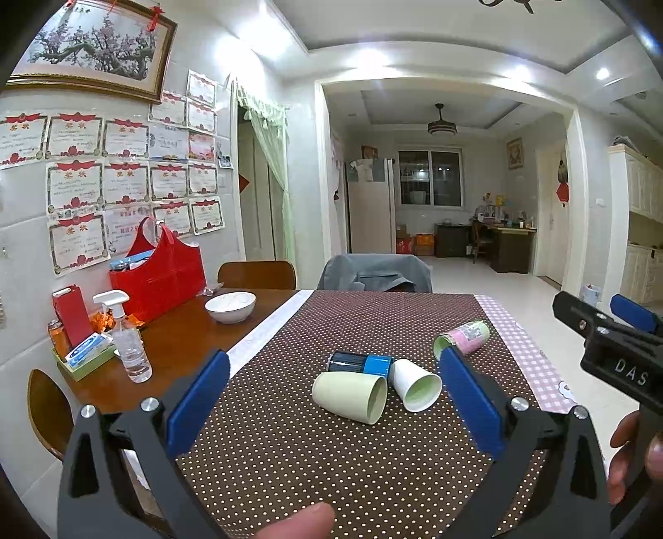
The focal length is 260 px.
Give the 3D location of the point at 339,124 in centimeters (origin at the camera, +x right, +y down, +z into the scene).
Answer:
(9.4, -235.1, 341.7)

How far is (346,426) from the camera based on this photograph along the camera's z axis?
35.2cm

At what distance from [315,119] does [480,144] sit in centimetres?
382.5

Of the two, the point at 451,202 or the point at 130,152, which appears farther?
the point at 451,202

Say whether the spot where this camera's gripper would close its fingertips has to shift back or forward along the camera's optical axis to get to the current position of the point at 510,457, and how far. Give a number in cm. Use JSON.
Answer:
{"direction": "back", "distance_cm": 8.8}

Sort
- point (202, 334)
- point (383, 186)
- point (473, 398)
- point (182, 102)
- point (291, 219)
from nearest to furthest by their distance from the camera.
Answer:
point (473, 398)
point (202, 334)
point (182, 102)
point (291, 219)
point (383, 186)

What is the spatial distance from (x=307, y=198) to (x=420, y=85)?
1806 millimetres

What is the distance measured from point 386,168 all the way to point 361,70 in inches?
70.71

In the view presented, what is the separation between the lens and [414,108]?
3337 millimetres

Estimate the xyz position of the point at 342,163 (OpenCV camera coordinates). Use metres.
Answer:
(0.133, -1.686, 3.506)

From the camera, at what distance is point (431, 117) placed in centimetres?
361.1

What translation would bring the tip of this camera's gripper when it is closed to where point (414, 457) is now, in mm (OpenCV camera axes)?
(114, 216, 148)

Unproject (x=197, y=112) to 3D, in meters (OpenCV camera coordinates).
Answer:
(-0.788, -0.958, 1.100)

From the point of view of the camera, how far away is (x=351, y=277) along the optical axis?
117.0 cm

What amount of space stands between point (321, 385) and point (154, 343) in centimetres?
55.7

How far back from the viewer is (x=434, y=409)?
36.7 centimetres

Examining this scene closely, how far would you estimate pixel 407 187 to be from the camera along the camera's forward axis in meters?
4.827

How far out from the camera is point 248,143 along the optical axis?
2227 mm

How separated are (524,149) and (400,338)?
458.6 centimetres

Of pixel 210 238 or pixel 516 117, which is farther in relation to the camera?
pixel 516 117

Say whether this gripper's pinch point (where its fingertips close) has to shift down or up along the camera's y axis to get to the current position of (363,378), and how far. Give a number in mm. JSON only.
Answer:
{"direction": "down", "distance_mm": 113}

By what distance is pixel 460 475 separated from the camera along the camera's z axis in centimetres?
23.0

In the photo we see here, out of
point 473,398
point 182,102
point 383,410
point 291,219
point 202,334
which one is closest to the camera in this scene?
point 473,398

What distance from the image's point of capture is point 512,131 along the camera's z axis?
10.628ft

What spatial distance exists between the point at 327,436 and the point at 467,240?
4.942 metres

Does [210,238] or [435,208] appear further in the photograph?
[435,208]

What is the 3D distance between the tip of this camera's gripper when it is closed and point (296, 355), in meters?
0.460
